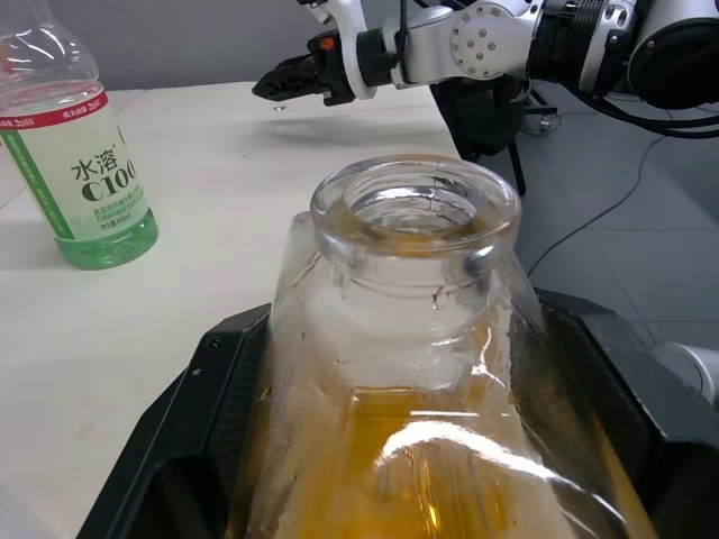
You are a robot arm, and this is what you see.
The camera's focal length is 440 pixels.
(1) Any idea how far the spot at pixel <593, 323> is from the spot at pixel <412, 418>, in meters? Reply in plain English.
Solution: Somewhere around 0.033 meters.
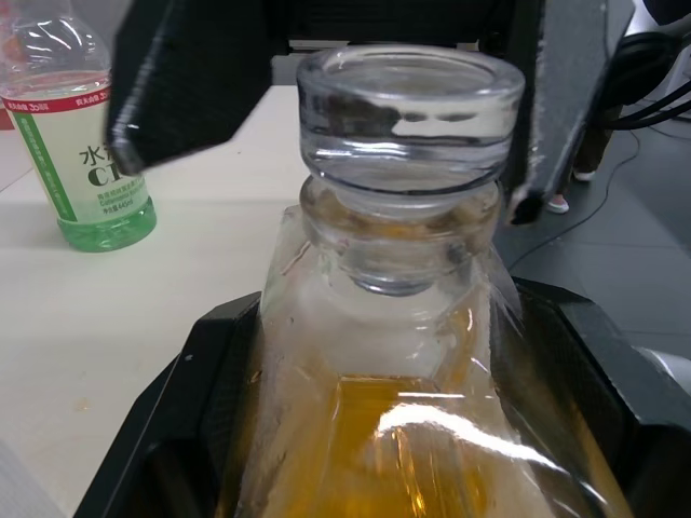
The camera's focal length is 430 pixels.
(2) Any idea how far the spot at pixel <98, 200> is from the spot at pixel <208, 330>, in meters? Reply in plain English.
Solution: Somewhere around 0.243 meters.
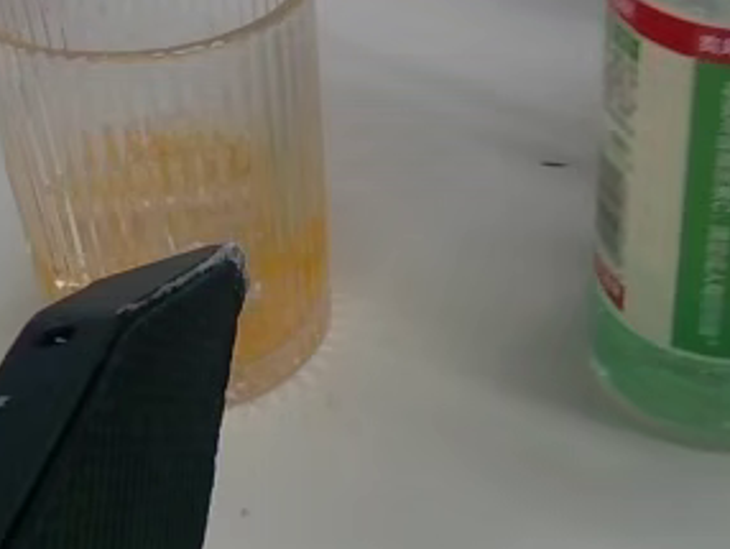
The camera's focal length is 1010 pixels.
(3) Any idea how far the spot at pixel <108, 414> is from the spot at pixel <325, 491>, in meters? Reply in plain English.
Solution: Somewhere around 0.154 meters.
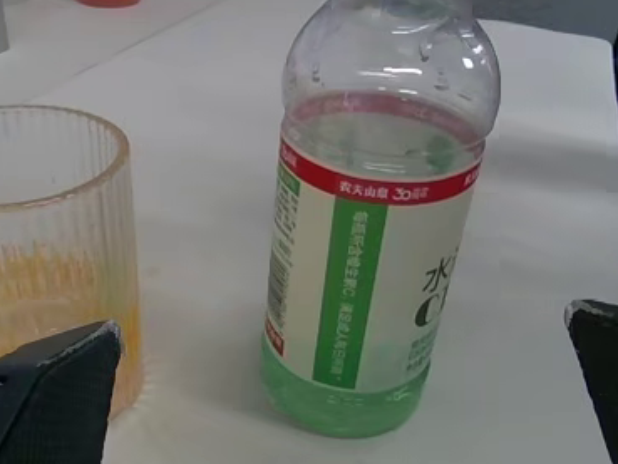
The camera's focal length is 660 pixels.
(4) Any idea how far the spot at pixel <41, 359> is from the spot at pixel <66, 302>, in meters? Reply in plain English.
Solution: Somewhere around 0.121 meters.
